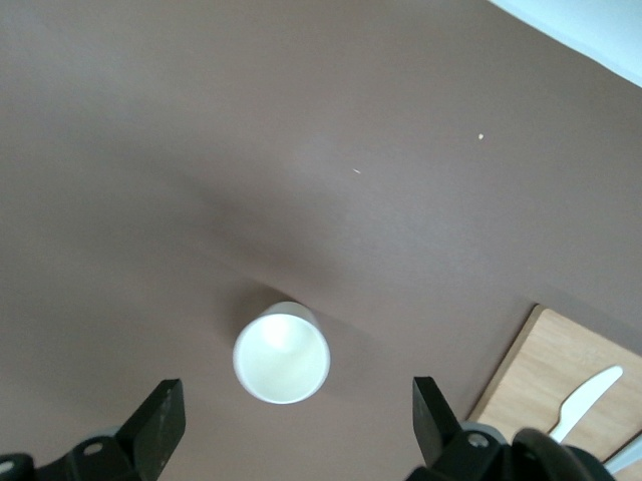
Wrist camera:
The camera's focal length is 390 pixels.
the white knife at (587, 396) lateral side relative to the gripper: Right.
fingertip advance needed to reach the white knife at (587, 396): 8.1 in.
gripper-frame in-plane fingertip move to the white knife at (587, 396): 10.9 in to the right / 4.7 in down.
